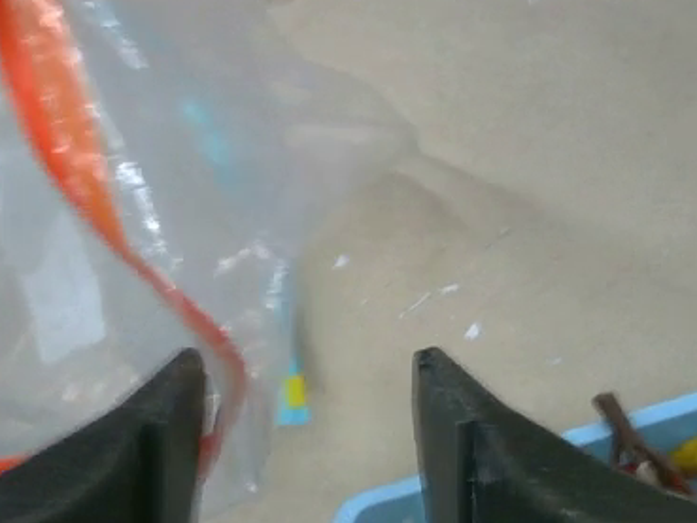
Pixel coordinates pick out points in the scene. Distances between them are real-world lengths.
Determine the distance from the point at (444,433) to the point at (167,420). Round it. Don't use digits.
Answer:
four centimetres
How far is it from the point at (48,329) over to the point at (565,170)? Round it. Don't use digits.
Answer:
twenty-seven centimetres
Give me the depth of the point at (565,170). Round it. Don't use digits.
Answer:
thirty-three centimetres
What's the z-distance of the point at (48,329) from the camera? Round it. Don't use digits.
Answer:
thirty-eight centimetres
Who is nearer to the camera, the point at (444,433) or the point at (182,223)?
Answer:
the point at (444,433)
